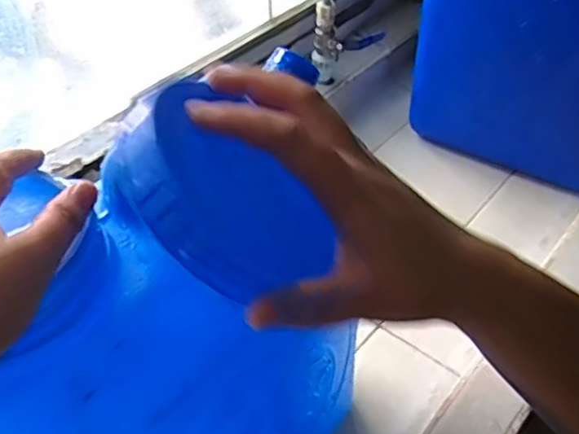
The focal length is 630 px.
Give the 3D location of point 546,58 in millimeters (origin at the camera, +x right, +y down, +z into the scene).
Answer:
(357, -220, 860)

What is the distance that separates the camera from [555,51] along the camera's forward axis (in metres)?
0.85

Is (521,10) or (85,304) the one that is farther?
(521,10)

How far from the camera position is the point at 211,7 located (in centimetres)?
217.2

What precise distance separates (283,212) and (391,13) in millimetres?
1097

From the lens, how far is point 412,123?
3.433ft

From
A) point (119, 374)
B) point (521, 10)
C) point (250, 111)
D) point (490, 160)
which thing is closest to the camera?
point (250, 111)

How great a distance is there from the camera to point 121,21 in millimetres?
2325

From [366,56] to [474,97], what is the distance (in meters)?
0.23

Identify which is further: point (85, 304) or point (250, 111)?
point (85, 304)

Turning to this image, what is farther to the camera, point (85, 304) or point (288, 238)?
point (85, 304)

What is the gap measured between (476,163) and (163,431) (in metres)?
0.75

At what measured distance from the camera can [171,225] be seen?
249 mm

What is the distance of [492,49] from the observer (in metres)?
0.90

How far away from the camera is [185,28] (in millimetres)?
2244

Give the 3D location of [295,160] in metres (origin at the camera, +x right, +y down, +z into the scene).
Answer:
(0.003, -0.025, 0.280)

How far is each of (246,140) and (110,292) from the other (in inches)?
4.74

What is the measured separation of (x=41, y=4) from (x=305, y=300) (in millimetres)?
2401

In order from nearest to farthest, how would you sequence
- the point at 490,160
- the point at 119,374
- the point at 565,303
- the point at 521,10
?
1. the point at 565,303
2. the point at 119,374
3. the point at 521,10
4. the point at 490,160

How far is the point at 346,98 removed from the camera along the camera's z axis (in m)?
1.07

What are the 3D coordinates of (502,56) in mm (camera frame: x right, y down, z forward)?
(307, -230, 894)

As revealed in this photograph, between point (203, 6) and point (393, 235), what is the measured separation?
81.03 inches

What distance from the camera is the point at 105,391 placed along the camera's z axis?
13.45 inches
